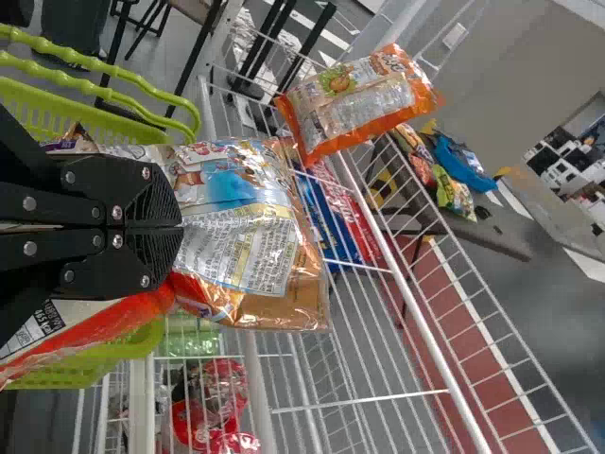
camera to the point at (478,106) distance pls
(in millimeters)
Estimated at 1953 mm.
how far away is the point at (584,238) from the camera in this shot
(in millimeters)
Estimated at 5550 mm.
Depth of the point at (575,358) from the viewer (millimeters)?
The depth is 3011 mm.
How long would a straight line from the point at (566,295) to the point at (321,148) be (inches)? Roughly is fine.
They're about 171 in apart.
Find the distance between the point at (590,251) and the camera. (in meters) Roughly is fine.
The depth is 5.44 m.
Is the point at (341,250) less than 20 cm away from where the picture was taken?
no
